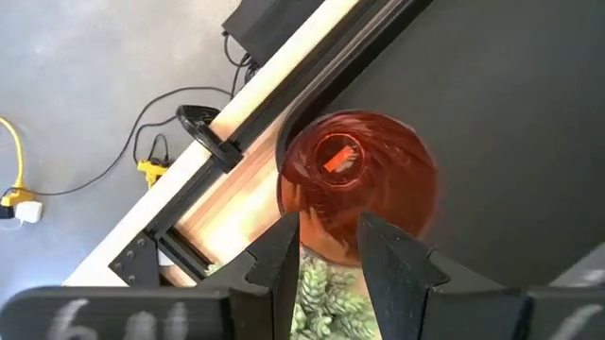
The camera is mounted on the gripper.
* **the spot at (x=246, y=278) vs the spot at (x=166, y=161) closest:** The spot at (x=246, y=278).
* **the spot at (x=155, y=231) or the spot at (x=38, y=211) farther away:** The spot at (x=38, y=211).
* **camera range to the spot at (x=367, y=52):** 290mm.
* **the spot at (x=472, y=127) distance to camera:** 312mm.
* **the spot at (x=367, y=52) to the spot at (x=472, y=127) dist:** 134mm.
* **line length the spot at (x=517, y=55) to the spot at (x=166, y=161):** 1112mm.
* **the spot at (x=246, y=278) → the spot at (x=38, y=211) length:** 1533mm.
